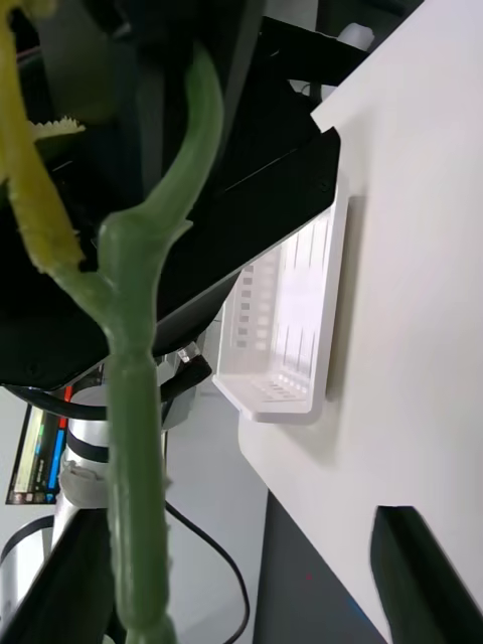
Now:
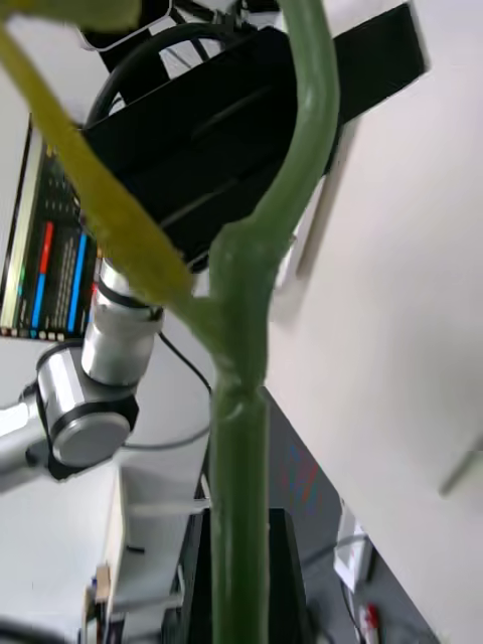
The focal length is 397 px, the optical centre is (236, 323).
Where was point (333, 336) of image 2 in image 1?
[387, 469]
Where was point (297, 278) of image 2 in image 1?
[327, 400]
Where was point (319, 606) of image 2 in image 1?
out of view
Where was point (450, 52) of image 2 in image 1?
[444, 139]
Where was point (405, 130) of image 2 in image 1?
[416, 220]
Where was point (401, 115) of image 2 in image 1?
[408, 207]
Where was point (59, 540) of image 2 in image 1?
out of view
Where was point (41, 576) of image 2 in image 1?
out of view
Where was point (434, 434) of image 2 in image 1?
out of view
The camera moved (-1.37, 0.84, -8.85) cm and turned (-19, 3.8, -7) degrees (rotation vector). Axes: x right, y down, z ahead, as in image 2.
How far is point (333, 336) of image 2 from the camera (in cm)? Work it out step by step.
Same point in image 1: (387, 469)
Lens distortion: small
Without the rotation = (387, 469) rotated by (19, -3.8, 7) degrees = (339, 344)
Parallax in y = 344 − 336 = 8 px, too small to triangulate
Depth ≈ 57.8 cm
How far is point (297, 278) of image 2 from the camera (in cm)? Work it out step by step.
Same point in image 1: (327, 400)
Lens distortion: small
Without the rotation = (327, 400) rotated by (19, -3.8, 7) degrees = (297, 276)
Parallax in y = 276 − 278 = -2 px, too small to triangulate
Depth ≈ 68.9 cm
